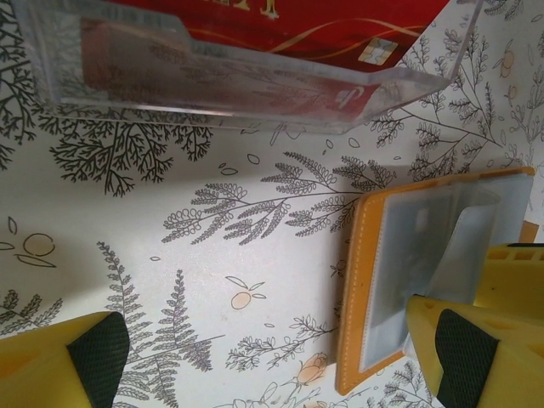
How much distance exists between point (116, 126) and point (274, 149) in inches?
2.14

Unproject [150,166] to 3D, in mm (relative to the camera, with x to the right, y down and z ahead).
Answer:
(-39, -12, 105)

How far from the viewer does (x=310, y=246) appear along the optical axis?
146 mm

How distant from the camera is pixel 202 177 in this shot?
0.375 feet

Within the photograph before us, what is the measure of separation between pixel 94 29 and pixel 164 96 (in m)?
0.027

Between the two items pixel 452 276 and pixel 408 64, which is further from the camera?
pixel 452 276

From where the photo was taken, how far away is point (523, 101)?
0.651 feet

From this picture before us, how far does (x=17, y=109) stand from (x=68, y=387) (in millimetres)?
69

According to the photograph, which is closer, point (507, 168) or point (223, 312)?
point (223, 312)

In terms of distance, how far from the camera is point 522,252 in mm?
168

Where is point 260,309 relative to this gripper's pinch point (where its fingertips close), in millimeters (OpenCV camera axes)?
(-8, 11, 48)

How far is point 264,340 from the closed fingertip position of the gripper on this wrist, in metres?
0.061

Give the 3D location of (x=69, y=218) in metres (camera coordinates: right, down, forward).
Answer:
(-0.061, 0.004, 0.098)

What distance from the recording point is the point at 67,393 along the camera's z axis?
0.227 feet

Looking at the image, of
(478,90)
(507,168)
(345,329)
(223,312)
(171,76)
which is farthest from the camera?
(507,168)

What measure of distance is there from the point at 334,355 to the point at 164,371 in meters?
0.090

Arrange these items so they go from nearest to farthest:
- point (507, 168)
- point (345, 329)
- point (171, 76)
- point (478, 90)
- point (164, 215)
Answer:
1. point (171, 76)
2. point (164, 215)
3. point (345, 329)
4. point (478, 90)
5. point (507, 168)

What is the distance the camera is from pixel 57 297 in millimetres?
102

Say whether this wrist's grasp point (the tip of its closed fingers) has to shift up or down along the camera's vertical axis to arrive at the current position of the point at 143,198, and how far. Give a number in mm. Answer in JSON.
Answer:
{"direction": "up", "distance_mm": 36}

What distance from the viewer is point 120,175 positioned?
0.101 meters

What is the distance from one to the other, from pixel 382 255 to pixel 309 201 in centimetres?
4.5

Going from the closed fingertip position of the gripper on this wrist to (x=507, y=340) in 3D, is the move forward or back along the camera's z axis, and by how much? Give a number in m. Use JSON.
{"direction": "back", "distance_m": 0.025}

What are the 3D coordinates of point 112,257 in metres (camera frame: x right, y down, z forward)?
(-0.053, 0.017, 0.107)

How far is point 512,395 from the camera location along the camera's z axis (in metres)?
0.064

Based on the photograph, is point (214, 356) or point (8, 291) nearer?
point (8, 291)

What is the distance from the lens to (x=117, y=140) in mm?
98

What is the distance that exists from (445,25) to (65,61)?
0.155 meters
